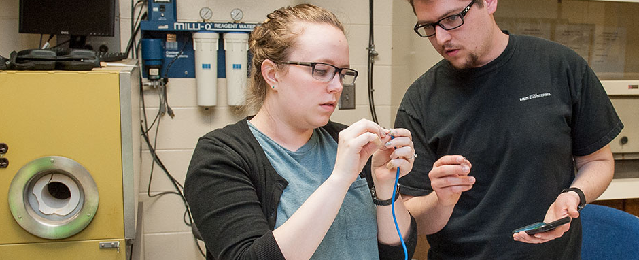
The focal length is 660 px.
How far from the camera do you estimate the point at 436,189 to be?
1.39 meters

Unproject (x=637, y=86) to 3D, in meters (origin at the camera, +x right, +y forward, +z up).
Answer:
(1.34, 2.66, 0.18)

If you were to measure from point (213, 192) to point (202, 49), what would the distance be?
170 cm

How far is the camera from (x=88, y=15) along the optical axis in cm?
259

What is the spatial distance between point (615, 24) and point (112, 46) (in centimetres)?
223

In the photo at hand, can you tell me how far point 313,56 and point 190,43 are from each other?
1.71 metres

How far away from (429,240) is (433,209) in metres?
0.17

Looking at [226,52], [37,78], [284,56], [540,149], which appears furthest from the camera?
[226,52]

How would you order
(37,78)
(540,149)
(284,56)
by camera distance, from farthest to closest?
(37,78), (540,149), (284,56)

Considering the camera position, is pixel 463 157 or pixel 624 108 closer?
pixel 463 157

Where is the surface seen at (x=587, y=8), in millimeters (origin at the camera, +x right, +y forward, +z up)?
(1224, 2922, 557)

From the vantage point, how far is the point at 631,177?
273 cm

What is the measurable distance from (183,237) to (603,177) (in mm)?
1969

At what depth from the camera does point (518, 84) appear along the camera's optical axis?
60.8 inches

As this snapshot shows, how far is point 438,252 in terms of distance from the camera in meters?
1.61

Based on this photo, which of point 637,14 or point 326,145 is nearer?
point 326,145

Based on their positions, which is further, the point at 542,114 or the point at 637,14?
the point at 637,14

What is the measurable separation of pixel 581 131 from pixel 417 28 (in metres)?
0.47

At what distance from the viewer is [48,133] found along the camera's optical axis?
6.98 feet

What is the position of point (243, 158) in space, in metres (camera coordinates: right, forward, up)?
(-0.14, 1.23, -0.05)

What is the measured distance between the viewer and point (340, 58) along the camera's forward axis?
1272 mm

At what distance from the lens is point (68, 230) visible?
7.10 ft

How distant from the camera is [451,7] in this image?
1494 millimetres
